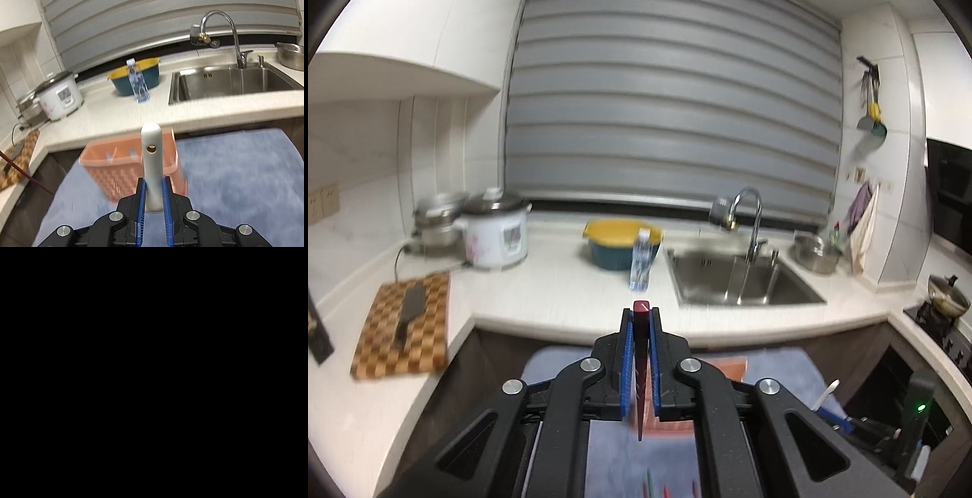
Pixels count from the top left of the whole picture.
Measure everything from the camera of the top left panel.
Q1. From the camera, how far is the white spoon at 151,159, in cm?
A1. 10.8 cm

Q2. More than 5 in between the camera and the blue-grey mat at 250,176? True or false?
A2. true

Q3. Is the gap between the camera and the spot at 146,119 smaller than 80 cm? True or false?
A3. true

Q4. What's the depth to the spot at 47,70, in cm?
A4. 108.1 cm

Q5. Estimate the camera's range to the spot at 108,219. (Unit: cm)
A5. 6.9 cm

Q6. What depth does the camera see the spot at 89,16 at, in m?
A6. 0.886 m

